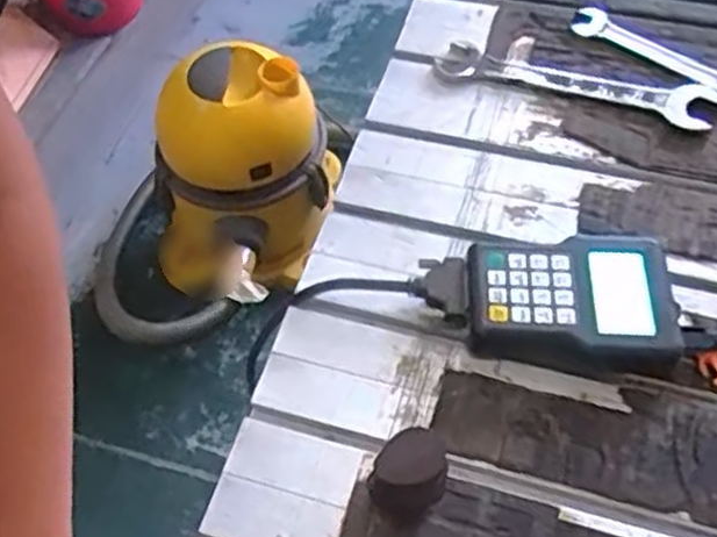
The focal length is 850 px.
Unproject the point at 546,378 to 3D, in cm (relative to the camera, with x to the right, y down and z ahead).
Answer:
(13.8, 8.1, 63.3)

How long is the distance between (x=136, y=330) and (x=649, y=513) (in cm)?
101.5

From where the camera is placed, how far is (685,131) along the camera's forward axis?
76.3 cm

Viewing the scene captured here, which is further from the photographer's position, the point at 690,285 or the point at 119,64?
the point at 119,64

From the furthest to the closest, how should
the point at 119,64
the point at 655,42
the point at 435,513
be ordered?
the point at 119,64 → the point at 655,42 → the point at 435,513

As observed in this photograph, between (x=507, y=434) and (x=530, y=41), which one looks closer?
(x=507, y=434)

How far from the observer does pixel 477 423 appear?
609 millimetres

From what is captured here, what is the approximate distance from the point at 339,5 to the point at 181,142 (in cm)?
84.4

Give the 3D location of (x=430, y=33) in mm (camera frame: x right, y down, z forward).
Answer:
(72, -237, 853)

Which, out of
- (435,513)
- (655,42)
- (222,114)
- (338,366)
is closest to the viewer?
(435,513)

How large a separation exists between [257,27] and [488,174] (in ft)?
4.876

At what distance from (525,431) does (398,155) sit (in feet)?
0.930

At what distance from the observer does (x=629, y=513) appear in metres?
0.576

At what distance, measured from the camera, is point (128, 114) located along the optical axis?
78.13 inches

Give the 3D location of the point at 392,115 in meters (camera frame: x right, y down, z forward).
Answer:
(0.031, -0.144, 0.798)

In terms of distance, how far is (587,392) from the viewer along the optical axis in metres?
0.626

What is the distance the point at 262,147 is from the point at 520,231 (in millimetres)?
711

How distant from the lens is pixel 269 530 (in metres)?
0.574

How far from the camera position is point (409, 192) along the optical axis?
2.428 ft

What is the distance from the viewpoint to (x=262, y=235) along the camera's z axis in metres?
1.474

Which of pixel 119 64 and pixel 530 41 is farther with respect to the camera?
pixel 119 64

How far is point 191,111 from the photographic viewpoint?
1361mm

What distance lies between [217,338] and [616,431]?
100.8 centimetres
